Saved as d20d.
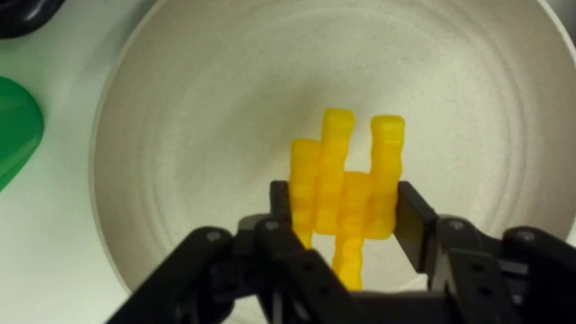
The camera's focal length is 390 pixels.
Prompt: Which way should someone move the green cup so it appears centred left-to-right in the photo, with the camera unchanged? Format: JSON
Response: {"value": "right"}

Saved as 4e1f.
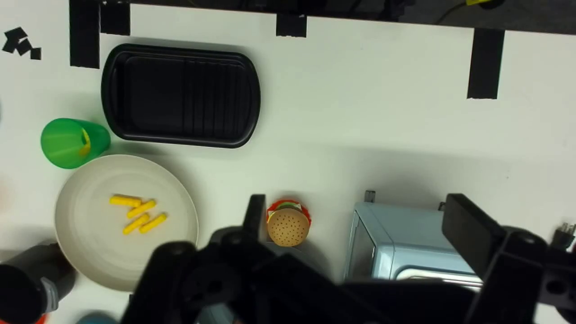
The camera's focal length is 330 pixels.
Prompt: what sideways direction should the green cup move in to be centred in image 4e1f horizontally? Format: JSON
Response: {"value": "right"}

